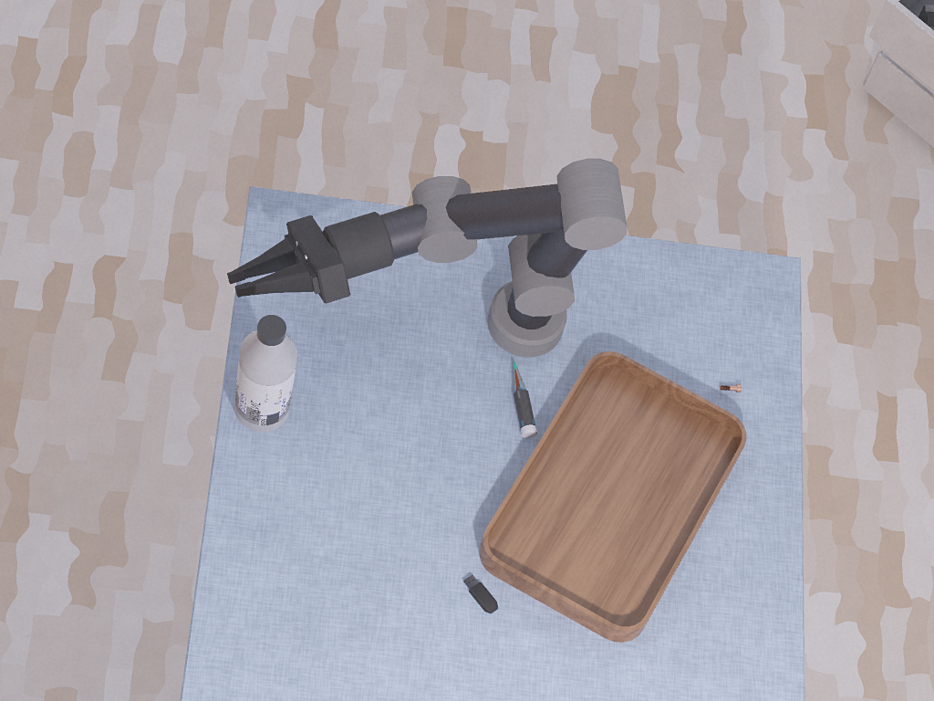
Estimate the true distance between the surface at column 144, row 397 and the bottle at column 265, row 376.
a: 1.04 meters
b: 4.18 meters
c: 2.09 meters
a: 1.04 meters
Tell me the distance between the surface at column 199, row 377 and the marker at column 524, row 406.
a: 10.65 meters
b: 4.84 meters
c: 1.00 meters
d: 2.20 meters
c: 1.00 meters
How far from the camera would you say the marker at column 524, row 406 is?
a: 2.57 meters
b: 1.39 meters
a: 2.57 meters
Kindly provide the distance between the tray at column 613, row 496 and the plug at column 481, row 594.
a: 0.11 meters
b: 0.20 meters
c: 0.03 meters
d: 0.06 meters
b: 0.20 meters
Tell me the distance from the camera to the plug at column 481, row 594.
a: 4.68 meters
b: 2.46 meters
b: 2.46 meters
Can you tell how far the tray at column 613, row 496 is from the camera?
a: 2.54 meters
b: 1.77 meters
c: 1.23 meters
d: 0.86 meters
a: 2.54 meters
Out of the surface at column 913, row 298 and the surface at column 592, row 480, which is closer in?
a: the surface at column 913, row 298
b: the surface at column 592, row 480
b: the surface at column 592, row 480
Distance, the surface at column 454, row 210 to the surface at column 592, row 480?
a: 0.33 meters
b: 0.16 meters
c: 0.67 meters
a: 0.33 meters
